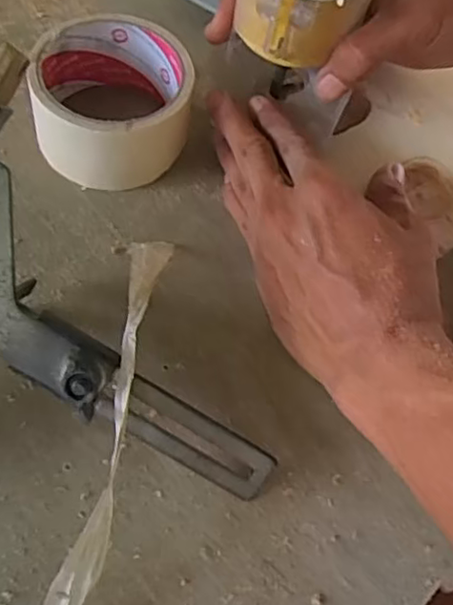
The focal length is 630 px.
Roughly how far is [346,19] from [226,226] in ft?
0.41

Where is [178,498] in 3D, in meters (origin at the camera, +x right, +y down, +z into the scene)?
(-0.022, 0.089, 0.288)

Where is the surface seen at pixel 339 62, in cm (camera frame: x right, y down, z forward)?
(5.9, -12.8, 33.8)

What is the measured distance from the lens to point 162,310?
332 millimetres

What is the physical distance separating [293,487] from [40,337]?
0.444 ft

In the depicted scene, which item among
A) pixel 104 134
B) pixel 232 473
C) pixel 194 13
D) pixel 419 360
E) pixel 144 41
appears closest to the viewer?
pixel 419 360

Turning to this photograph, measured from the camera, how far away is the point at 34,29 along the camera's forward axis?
410 millimetres

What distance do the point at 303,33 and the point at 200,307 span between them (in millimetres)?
150

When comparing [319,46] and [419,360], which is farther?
[319,46]

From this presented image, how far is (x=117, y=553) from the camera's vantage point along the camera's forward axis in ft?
0.90

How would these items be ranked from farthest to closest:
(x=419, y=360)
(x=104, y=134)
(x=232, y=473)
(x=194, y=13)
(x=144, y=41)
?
(x=194, y=13) > (x=144, y=41) > (x=104, y=134) > (x=232, y=473) > (x=419, y=360)

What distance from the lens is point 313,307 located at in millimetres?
297

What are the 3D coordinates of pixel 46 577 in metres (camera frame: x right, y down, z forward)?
(-0.076, 0.115, 0.263)

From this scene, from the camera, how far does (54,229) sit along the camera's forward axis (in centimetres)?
34.5

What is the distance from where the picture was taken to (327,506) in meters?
0.30

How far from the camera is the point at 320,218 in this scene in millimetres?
293

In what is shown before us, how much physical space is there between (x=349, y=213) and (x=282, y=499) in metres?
0.14

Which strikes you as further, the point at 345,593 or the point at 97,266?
the point at 97,266

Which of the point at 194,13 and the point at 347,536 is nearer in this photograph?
the point at 347,536

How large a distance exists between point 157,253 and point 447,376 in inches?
5.48

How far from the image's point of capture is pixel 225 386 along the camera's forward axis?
32.0 cm

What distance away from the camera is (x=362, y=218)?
11.60 inches
